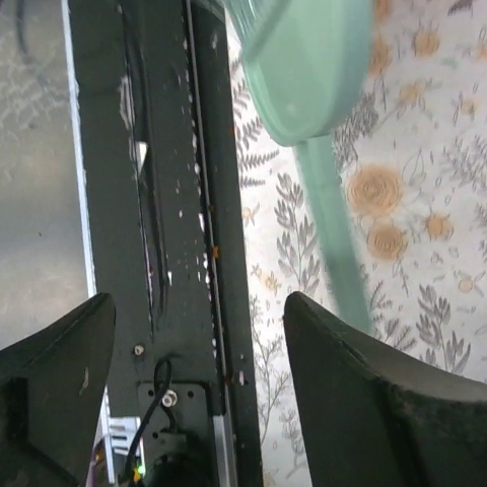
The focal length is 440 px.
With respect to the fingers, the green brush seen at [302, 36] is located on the right.
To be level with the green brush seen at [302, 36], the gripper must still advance 5.3 centimeters.
